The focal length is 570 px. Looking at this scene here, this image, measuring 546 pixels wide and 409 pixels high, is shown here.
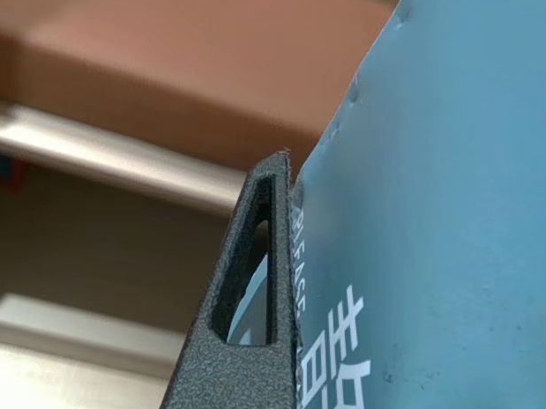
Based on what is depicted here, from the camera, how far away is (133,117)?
2.067ft

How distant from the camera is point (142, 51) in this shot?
62.0 centimetres

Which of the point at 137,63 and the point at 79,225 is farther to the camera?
the point at 79,225

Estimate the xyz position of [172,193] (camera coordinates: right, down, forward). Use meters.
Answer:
(-0.113, -0.012, 0.630)

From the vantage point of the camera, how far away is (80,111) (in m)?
0.627

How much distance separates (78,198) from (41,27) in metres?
0.468

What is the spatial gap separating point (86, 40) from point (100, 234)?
453mm

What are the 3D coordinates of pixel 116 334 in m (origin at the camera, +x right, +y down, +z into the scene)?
(-0.245, 0.203, 0.874)

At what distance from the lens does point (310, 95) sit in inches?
26.58

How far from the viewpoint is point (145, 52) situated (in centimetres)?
62.3

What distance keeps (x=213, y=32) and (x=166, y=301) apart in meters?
0.456

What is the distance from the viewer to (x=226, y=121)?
0.630m

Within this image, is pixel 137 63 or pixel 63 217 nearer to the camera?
pixel 137 63

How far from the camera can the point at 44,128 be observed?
61.8 centimetres

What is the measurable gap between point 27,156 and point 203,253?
0.463 m

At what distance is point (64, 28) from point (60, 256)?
1.455ft

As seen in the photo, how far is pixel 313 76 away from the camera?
27.82 inches

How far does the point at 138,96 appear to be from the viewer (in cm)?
61.3

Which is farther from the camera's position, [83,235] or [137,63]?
[83,235]

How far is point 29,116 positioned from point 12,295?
359 millimetres

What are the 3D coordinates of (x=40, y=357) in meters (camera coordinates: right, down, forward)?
(-0.362, 0.237, 0.863)
